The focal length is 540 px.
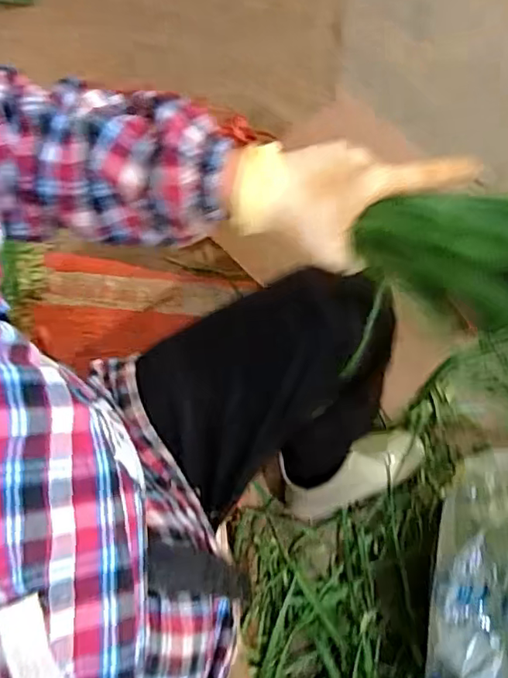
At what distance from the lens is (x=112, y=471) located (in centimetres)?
30.0

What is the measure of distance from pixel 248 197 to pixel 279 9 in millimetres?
1206

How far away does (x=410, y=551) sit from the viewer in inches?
31.64

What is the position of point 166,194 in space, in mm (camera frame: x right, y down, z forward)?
(-49, -88, 354)

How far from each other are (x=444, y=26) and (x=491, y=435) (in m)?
1.00

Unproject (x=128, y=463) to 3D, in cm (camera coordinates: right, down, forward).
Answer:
(-6.7, 7.4, 33.3)

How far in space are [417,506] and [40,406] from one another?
0.69m

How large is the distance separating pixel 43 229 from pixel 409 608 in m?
0.70

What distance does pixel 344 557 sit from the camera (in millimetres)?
830

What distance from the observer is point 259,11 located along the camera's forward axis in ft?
4.46

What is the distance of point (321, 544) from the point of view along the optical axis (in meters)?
0.82

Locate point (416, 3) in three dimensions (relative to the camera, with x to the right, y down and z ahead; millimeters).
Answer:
(414, -817, 1290)

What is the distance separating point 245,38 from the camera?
53.30 inches

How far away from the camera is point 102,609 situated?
11.11 inches

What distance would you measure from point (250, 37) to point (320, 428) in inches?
42.74

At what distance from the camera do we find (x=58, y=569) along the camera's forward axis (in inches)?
10.80

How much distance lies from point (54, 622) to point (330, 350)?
10.86 inches

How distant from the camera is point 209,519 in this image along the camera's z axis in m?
0.52
